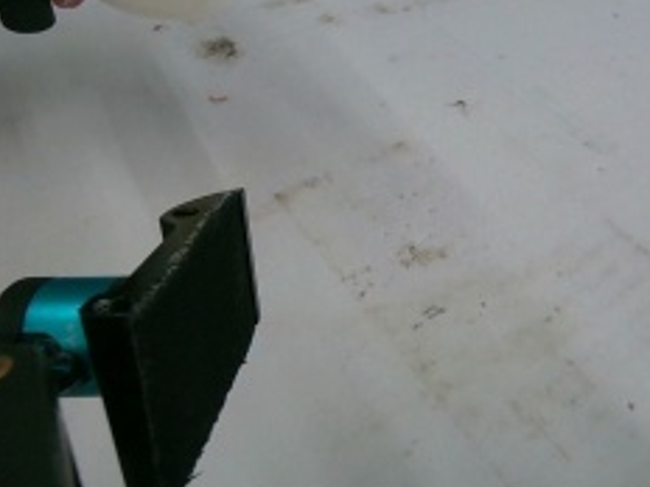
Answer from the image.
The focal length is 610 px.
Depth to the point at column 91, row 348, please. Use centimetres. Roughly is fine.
7 cm
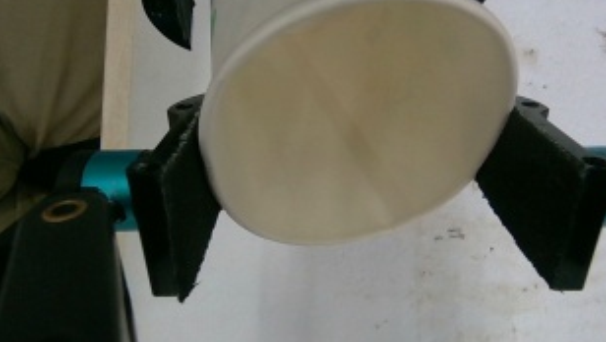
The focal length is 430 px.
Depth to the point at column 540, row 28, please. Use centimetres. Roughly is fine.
23 cm
